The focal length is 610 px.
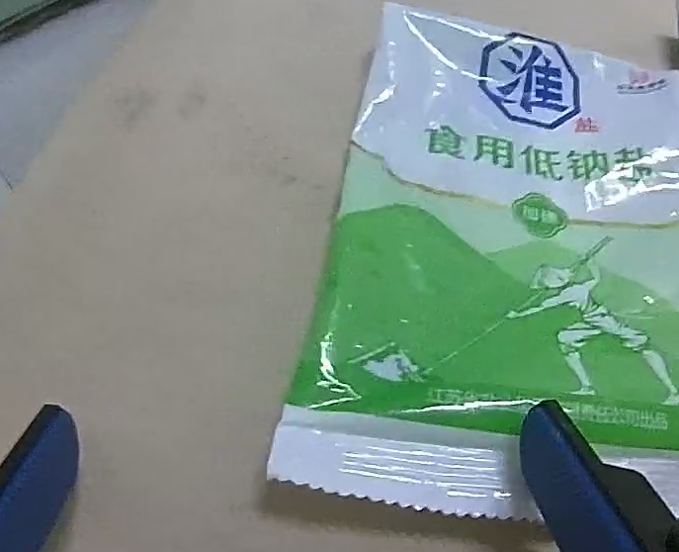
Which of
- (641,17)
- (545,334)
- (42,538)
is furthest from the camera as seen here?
(641,17)

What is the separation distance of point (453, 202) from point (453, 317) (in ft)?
0.124

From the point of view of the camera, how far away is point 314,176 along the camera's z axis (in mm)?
177

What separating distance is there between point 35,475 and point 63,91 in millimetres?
1083

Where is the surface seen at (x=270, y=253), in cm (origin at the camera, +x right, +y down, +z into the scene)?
(-1.8, -0.6, 16.0)

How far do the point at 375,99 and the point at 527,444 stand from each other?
117 mm

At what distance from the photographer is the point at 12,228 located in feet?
0.534

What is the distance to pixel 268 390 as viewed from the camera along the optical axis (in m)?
0.137

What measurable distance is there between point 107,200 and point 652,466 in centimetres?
16.3

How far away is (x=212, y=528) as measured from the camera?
11.7 cm

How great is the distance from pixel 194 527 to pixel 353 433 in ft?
0.128

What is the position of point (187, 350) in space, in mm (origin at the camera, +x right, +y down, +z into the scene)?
(-36, 18, 142)

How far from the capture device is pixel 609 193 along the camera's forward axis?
169mm

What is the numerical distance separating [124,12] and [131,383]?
1.257 m

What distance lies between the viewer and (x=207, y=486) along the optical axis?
0.402 feet

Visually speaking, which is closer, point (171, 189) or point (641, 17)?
point (171, 189)

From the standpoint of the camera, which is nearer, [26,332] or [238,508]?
[238,508]

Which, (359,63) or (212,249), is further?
(359,63)

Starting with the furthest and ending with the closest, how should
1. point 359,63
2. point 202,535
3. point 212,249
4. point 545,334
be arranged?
point 359,63
point 212,249
point 545,334
point 202,535

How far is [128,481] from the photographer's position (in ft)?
0.399

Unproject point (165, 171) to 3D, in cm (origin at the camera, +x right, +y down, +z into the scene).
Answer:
(-5.3, -3.2, 17.7)

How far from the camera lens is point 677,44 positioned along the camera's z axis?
0.802 feet

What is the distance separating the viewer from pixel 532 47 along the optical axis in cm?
19.9
